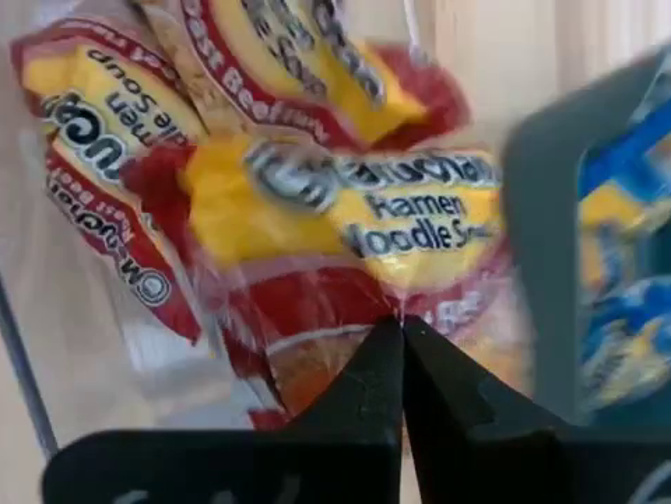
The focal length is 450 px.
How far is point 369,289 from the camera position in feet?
0.365

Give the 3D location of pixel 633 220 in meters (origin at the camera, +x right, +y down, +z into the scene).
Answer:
(0.203, -0.021, 0.294)

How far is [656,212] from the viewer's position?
0.297 metres

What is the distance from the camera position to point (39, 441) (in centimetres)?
22.4

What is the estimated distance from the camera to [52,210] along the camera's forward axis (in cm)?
22.5

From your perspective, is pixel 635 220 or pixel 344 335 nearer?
pixel 344 335

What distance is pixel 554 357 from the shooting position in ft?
0.880

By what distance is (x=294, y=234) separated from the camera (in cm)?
11.4

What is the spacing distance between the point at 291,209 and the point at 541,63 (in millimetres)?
321

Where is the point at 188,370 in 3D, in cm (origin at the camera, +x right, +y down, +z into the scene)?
(-7.9, 6.4, 24.7)

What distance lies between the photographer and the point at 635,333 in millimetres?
310

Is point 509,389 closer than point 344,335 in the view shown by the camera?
Yes

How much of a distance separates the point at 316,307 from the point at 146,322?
0.518 ft

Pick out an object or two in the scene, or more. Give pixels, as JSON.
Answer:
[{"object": "red-and-yellow packet", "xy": [338, 210]}]

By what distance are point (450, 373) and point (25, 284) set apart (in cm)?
22.3

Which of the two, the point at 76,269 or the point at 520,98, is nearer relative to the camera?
the point at 76,269

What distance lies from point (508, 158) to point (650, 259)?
16.8 centimetres

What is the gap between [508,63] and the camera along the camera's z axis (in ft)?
1.100
